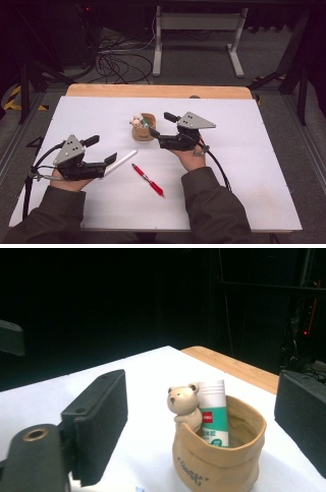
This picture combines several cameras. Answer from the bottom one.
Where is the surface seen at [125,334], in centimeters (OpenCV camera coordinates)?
(-19.8, -19.0, 121.3)

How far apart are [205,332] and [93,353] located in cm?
70.8

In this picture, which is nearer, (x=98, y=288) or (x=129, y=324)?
(x=98, y=288)

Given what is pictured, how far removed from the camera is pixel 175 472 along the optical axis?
236 mm

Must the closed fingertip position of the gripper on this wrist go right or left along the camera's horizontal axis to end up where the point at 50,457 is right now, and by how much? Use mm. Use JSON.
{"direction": "left", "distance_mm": 43}

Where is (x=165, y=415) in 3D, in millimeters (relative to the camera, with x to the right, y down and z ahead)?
(4, 67, 326)

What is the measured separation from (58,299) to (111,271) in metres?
0.278

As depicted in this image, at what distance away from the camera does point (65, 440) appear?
0.067 metres

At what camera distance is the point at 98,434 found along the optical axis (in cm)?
7.0

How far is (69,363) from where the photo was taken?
3.588 ft

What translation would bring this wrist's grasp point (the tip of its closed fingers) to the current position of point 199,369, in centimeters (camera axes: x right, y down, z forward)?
(5.8, -0.8, 34.0)

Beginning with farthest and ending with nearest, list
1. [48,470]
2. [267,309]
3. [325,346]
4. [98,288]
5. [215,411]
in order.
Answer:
[325,346], [267,309], [98,288], [215,411], [48,470]

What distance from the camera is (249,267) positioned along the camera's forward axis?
1225 mm

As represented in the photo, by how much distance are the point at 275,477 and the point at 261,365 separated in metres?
1.380

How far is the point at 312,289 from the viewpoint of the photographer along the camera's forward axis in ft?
2.908

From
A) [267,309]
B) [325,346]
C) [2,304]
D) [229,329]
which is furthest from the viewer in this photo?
[325,346]

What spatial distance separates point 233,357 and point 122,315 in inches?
31.20

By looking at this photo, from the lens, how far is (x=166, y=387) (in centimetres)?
39.8

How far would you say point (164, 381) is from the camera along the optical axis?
1.363 feet

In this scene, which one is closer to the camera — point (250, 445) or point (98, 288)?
point (250, 445)

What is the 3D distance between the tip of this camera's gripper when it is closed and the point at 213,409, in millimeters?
95

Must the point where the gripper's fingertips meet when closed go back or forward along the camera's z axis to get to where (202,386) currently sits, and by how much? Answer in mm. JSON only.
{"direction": "forward", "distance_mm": 88}

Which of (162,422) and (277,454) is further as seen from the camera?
(162,422)

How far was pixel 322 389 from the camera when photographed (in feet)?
0.251

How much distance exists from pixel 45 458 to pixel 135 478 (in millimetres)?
203

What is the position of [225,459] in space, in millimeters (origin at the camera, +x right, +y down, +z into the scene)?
(47, 68, 164)

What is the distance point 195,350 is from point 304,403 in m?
0.523
